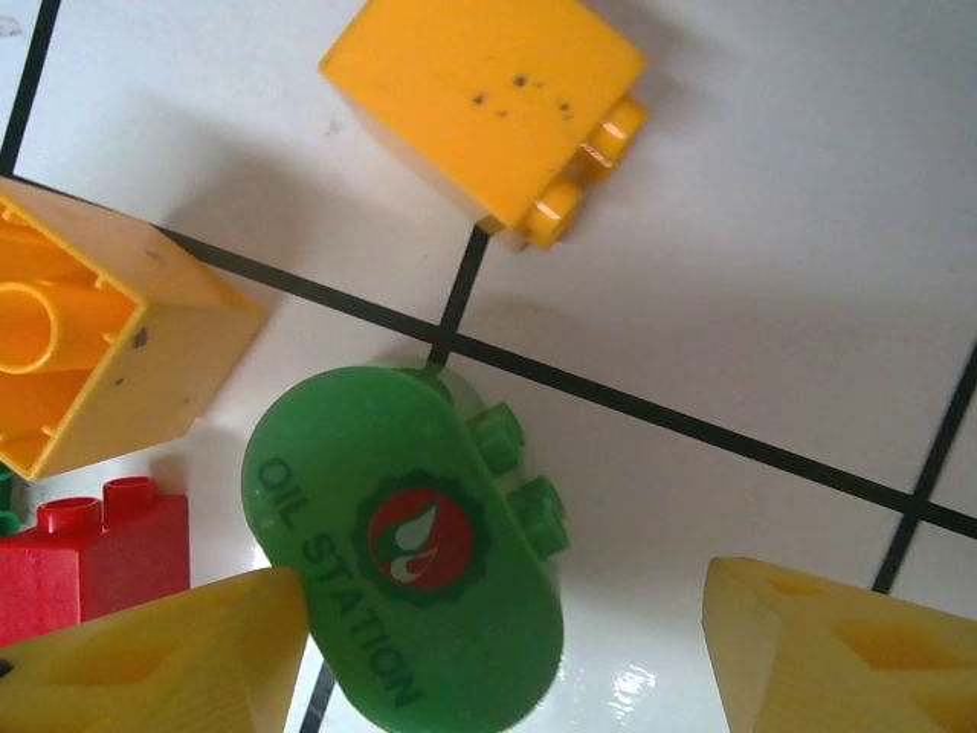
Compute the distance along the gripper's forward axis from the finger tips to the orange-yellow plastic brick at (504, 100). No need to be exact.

3 cm

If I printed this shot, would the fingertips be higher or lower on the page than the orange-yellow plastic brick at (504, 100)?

lower

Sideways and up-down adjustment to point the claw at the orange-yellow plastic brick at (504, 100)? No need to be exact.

0 cm right and 7 cm up

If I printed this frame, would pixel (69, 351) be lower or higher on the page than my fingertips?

higher

